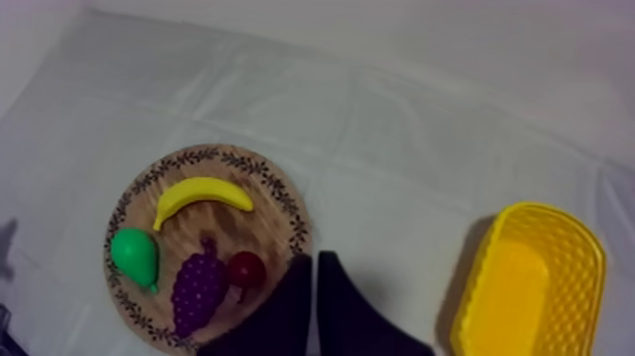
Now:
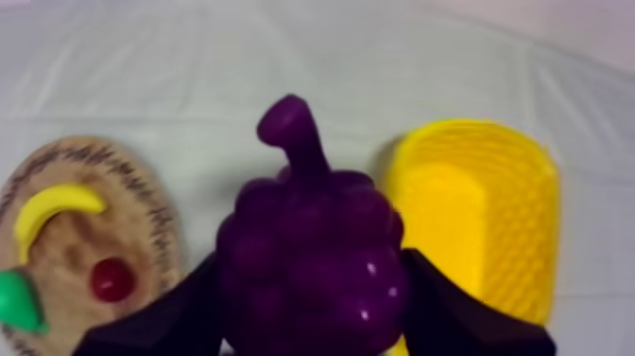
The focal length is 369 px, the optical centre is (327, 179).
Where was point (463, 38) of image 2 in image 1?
[551, 150]
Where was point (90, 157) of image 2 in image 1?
[247, 166]
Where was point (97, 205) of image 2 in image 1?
[247, 204]
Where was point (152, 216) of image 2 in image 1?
[294, 226]
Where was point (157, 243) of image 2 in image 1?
[290, 248]
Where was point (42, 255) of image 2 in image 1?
[176, 230]
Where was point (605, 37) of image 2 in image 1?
out of view
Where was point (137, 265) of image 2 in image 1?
[268, 263]
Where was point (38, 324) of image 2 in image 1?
[152, 283]
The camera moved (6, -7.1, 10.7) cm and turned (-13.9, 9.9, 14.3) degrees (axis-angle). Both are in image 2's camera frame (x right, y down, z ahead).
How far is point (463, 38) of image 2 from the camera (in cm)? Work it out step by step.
Same point in image 1: (551, 150)
Lens distortion: too large to triangulate
Depth ≈ 43.9 cm
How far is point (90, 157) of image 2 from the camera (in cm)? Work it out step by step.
Same point in image 1: (247, 166)
Lens distortion: too large to triangulate
Depth ≈ 35.5 cm
